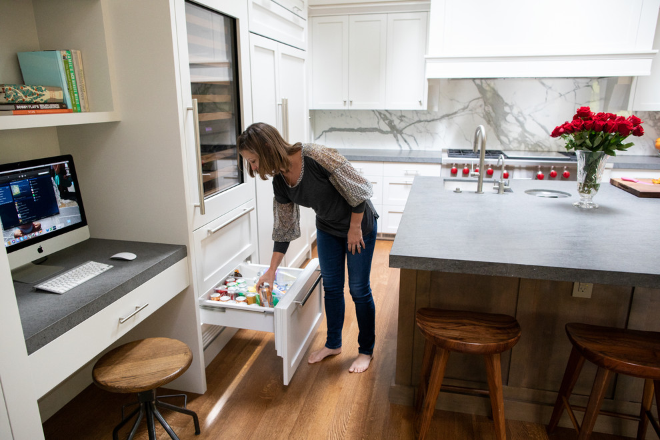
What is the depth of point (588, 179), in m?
2.162
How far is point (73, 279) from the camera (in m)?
1.639
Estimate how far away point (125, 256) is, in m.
1.824
